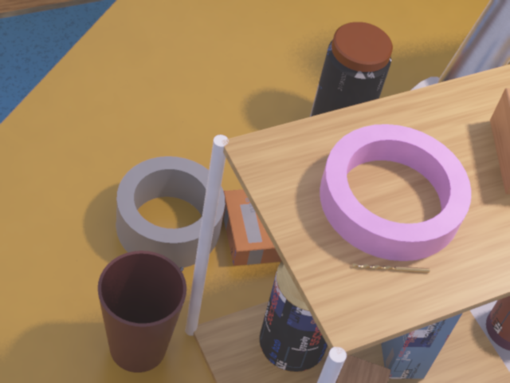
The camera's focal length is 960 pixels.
Find the depth of the jar at (x=353, y=68). (Unit: m) Answer: 0.999 metres.
Pixel (x=492, y=313) vs pixel (x=327, y=199), which is nearer the lens? Answer: Looks like pixel (x=327, y=199).
Find the real distance, not the image one, between the jar at (x=353, y=68) and pixel (x=11, y=221). (Unit: m) Answer: approx 0.388 metres
Determine the distance from pixel (x=327, y=199) to pixel (x=269, y=234). (Unit: m) Answer: Somewhere around 0.048 metres.
How far does pixel (x=269, y=234) lie from the point of view of this shot? (Unit: m) Answer: The camera is 0.679 metres from pixel (x=269, y=234).
Would pixel (x=102, y=279) be more than 0.37 metres from the camera in this shot? Write 1 for yes and 0 for no. Answer: 1
